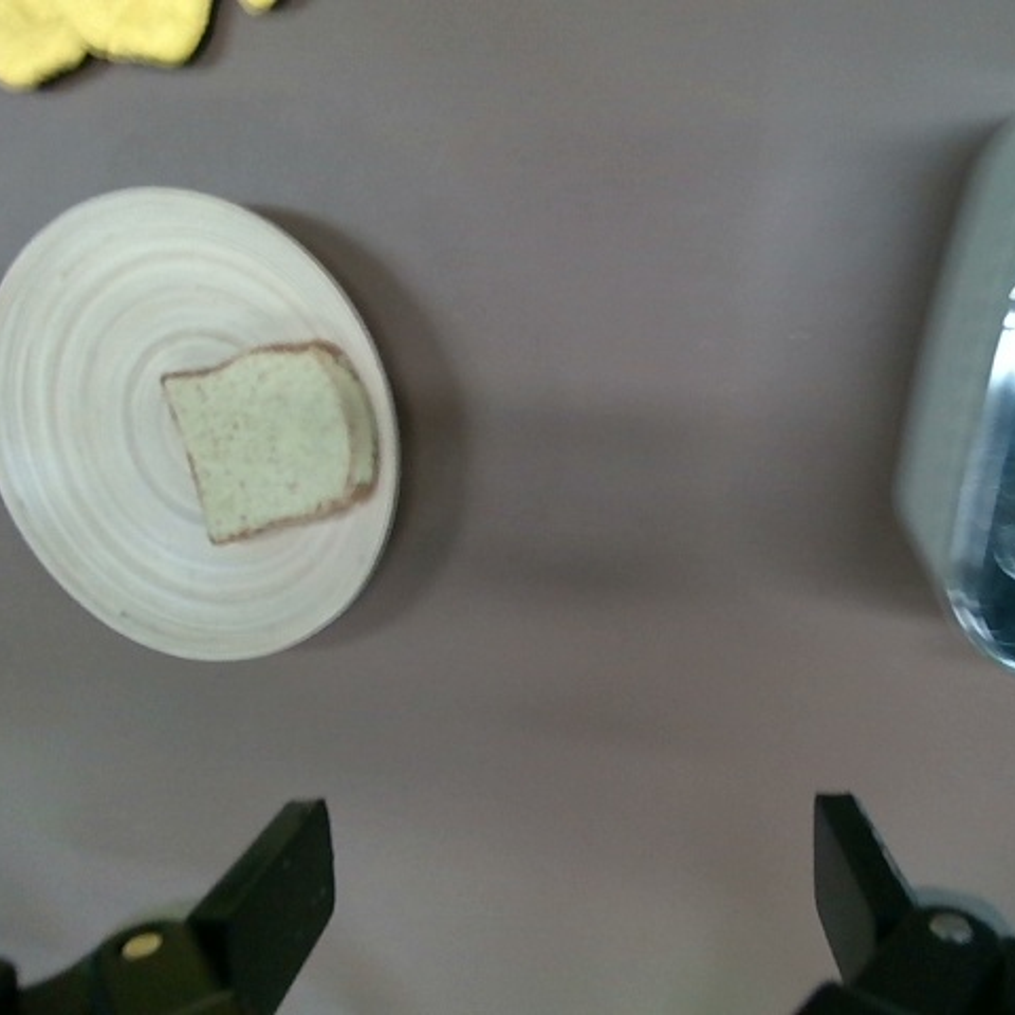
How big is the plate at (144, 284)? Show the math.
Real span ≈ 30.1 cm
Opposite edges: (55, 222), (323, 625)
Apparent span = √((323 - 55)² + (625 - 222)²) = 484 px
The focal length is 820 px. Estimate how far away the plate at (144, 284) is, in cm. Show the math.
Distance from the camera = focal length × real span / apparent span = 820 × 30.1 / 484 = 51.0 cm
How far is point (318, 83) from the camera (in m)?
0.495
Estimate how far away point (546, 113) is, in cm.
47.2
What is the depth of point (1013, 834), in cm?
51.6
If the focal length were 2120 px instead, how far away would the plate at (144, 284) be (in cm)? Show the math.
Distance from the camera = focal length × real span / apparent span = 2120 × 30.1 / 484 = 131.8 cm
